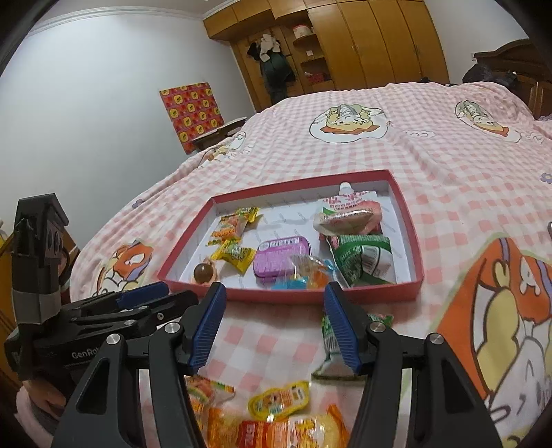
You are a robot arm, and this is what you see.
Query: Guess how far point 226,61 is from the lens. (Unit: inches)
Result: 98.4 in.
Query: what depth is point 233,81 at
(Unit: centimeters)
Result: 268.9 cm.
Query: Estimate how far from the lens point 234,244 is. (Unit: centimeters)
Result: 24.0 cm.
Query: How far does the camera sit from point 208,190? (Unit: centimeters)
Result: 44.4 cm.
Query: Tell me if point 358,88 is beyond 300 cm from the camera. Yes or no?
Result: No.
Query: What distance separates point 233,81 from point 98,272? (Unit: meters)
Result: 3.406 m.
